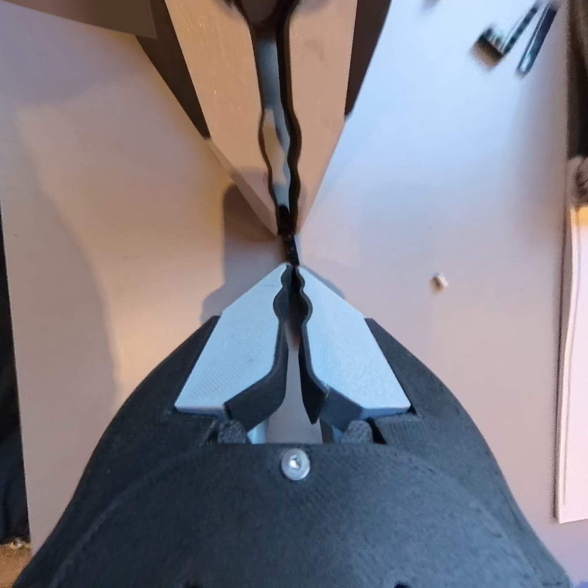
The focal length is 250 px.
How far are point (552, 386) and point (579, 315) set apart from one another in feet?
0.183

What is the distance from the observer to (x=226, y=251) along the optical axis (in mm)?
159

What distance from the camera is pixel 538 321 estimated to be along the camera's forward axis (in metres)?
0.183

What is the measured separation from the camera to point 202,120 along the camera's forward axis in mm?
101

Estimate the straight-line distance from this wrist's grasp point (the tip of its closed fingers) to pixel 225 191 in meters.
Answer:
0.067

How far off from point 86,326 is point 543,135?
0.335 metres

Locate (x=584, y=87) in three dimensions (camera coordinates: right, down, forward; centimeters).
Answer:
(20.9, -14.9, 17.8)

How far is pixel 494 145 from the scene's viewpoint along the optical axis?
0.174m

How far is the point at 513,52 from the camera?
6.75 inches

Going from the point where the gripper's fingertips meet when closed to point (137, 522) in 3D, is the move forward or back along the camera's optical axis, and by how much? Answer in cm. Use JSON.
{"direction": "back", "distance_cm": 11.1}

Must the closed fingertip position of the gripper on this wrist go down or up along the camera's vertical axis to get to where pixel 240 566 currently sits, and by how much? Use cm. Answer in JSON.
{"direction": "down", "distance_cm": 5.6}

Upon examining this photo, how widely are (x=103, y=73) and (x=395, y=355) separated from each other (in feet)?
0.720

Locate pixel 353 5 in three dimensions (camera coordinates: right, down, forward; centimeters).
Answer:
(2.1, -10.2, 8.7)

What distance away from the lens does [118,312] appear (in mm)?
153

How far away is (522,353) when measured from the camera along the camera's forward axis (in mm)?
183

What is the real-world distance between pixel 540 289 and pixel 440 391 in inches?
7.25

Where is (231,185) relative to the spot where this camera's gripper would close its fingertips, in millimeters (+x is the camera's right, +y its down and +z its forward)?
(-40, -55, 4)

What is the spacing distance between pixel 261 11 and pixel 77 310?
179mm

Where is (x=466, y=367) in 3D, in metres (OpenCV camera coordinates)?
(0.125, 0.053, 0.179)

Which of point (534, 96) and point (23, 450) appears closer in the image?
point (23, 450)

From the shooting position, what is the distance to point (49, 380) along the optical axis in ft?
0.490

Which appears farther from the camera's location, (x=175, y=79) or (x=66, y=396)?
(x=66, y=396)

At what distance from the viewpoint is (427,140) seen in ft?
0.554

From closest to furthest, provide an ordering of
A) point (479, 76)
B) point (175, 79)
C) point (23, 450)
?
point (175, 79), point (23, 450), point (479, 76)

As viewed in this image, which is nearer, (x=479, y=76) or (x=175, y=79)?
(x=175, y=79)

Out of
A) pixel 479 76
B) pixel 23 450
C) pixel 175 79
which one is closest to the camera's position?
pixel 175 79

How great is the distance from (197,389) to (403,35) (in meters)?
0.241
